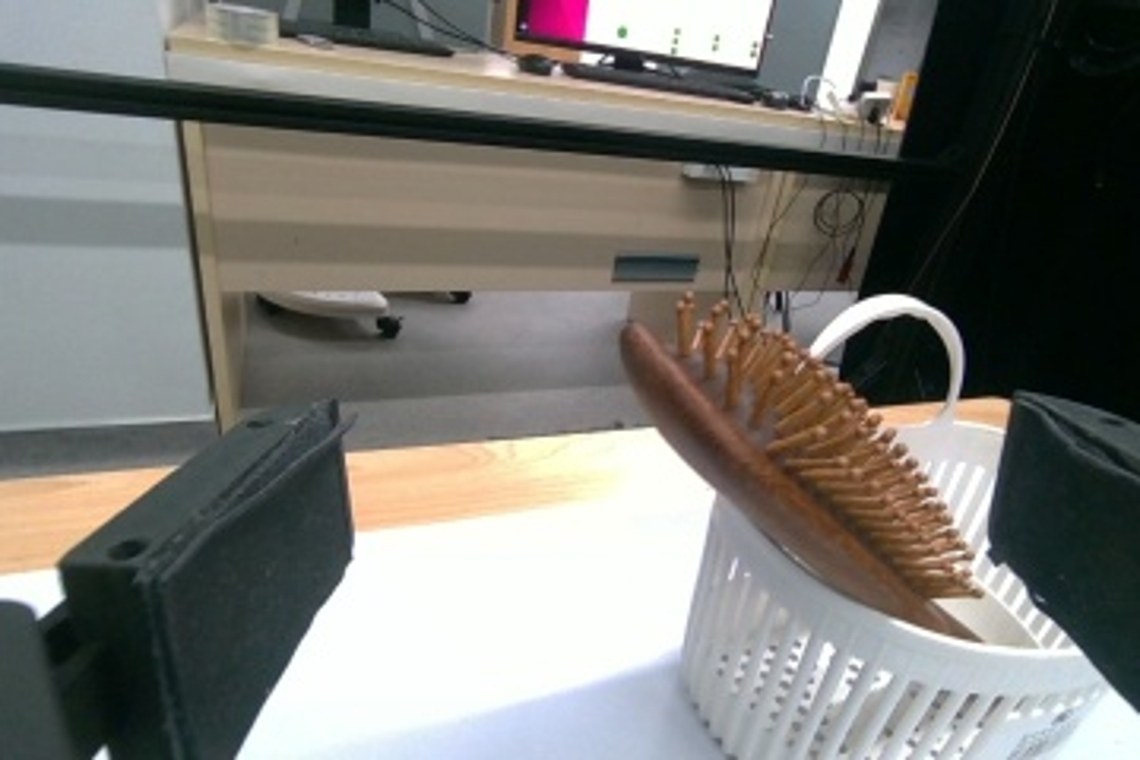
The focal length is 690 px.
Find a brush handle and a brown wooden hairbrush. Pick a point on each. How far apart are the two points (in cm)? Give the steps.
Brush handle: at (733, 463), depth: about 15.2 cm
Brown wooden hairbrush: at (774, 432), depth: about 16.4 cm
Gap in the image plane: about 1.4 cm
Depth gap = 16.4 - 15.2 = 1.2 cm
Total distance = sqrt(gap in the image plane^2 + depth gap^2) = sqrt(1.4^2 + 1.2^2) = 1.8 cm
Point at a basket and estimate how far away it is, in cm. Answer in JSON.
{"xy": [821, 679], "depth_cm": 21.4}
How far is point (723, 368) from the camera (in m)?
0.172
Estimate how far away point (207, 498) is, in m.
0.061
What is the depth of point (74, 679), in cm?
4.9
